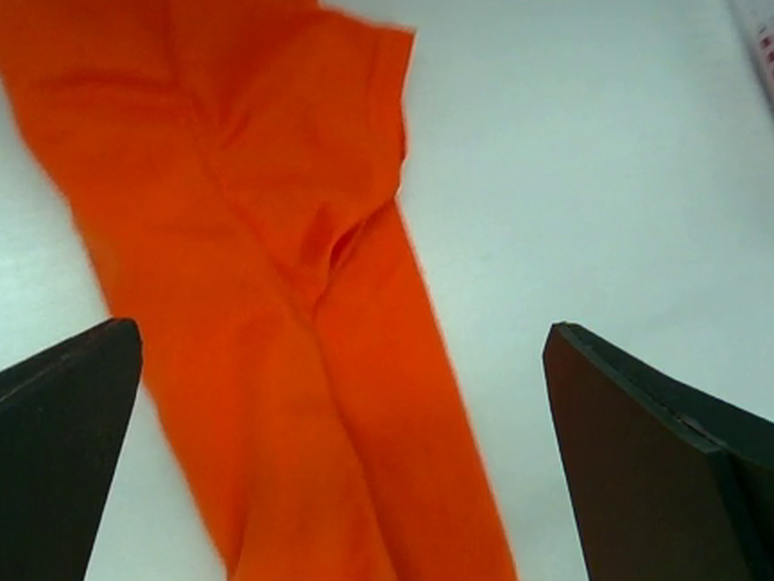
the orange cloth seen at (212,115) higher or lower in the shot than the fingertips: higher
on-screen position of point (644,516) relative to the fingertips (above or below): below
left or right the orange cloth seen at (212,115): left
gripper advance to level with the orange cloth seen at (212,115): 17.9 cm
